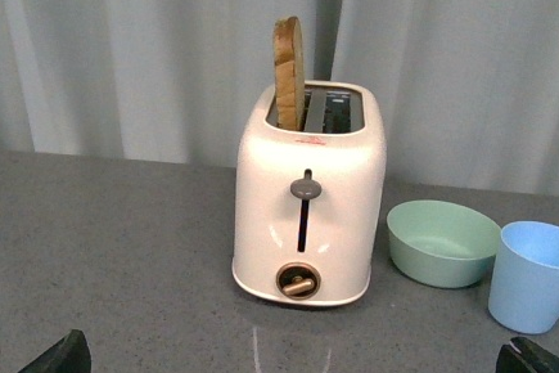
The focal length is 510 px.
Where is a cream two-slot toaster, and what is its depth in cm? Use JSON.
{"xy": [309, 185], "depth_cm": 38.9}
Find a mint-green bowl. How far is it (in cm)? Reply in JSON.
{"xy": [442, 242], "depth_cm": 58.6}
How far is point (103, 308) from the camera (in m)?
0.484
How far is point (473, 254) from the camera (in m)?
0.559
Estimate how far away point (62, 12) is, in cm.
69.3
